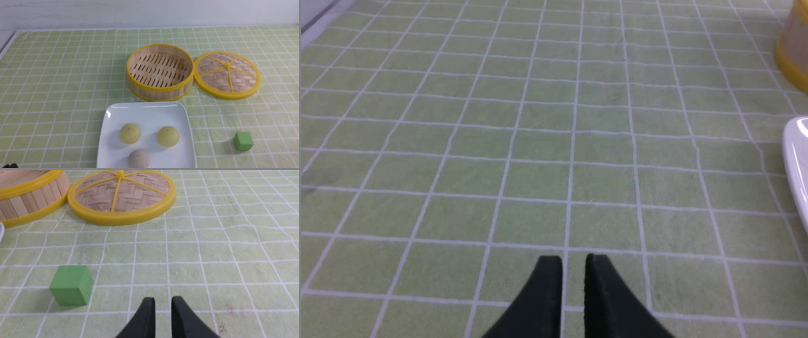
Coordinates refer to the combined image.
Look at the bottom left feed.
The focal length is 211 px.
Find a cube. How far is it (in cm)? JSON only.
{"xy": [70, 284], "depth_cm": 23.9}
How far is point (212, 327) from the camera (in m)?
0.23
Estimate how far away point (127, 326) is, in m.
0.09
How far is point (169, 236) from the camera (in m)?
0.36
